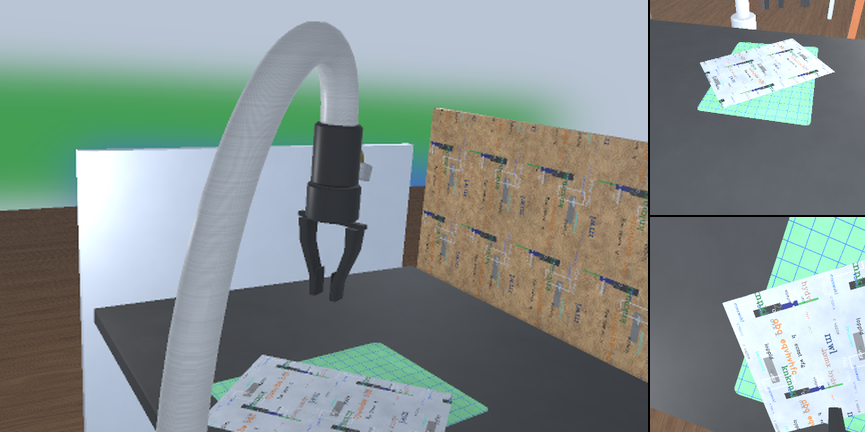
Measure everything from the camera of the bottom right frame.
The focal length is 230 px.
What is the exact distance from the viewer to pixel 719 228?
28.9 cm

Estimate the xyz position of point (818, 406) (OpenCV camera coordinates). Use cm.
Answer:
(8.8, 12.0, 31.8)

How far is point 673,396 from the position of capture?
0.37 meters

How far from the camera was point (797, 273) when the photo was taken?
279mm

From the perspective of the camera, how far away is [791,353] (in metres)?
0.31

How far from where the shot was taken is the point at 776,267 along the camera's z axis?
284 millimetres

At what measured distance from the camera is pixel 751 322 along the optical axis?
309mm

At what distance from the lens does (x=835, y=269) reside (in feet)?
0.87

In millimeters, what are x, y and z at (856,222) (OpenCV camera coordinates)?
(113, -117, 248)

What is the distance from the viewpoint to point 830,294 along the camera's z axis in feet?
0.90

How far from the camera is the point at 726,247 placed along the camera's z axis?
29.3cm
